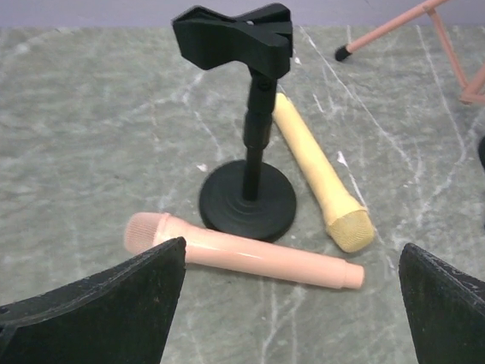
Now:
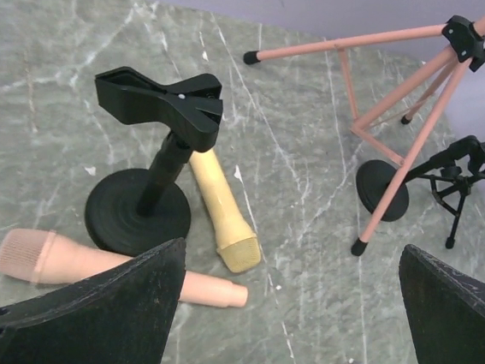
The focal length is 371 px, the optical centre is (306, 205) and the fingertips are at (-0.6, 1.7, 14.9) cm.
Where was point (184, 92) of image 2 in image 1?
[252, 19]
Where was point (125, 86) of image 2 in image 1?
[194, 20]
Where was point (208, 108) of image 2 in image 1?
[278, 30]
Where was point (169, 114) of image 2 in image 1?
[242, 44]
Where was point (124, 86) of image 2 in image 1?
[194, 19]
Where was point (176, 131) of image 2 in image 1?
[251, 64]
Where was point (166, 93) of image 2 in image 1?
[235, 22]
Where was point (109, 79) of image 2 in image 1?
[183, 19]
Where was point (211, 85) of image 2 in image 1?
[278, 11]
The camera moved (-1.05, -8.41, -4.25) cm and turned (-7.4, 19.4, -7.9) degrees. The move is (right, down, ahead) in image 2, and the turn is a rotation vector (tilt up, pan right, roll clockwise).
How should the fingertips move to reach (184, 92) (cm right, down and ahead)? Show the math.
Same point in image 1: (252, 19)
Lens distortion: small
With the camera's turn undone = (252, 19) rotated by (7.4, -19.4, 7.9) degrees = (137, -88)
Parallax in y = -88 - 92 = -180 px
Pixels from centre = -88 - 205 = -293 px
Depth = (focal length * move down - pixels from centre * move ahead) / parallax = (371 * (-8.41) - (-293) * (-4.25)) / (-180) = (-3120.11 - 1245.25) / (-180) = -4365.36 / (-180) = 24.3 cm
Right of the camera = (x - centre x) * depth / focal length = (184 - 306) * 24.3 / 371 = -8.0 cm
Down from the camera = (y - centre y) * depth / focal length = (92 - 205) * 24.3 / 371 = -7.4 cm
From the fingertips = (right, down, depth) - fingertips = (-8.0, -7.4, 24.3) - (-0.6, 1.7, 14.9) = (-7.4, -9.1, 9.4) cm
Between the fingers? no
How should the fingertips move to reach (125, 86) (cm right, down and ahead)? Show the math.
Same point in image 1: (194, 20)
Lens distortion: small
With the camera's turn undone = (194, 20) rotated by (7.4, -19.4, 7.9) degrees = (57, -114)
Parallax in y = -114 - 86 = -200 px
Pixels from centre = -114 - 205 = -319 px
Depth = (focal length * move down - pixels from centre * move ahead) / parallax = (371 * (-8.41) - (-319) * (-4.25)) / (-200) = (-3120.11 - 1355.75) / (-200) = -4475.86 / (-200) = 22.4 cm
Right of the camera = (x - centre x) * depth / focal length = (125 - 306) * 22.4 / 371 = -10.9 cm
Down from the camera = (y - centre y) * depth / focal length = (86 - 205) * 22.4 / 371 = -7.2 cm
From the fingertips = (right, down, depth) - fingertips = (-10.9, -7.2, 22.4) - (-0.6, 1.7, 14.9) = (-10.3, -8.9, 7.5) cm
Between the fingers? no
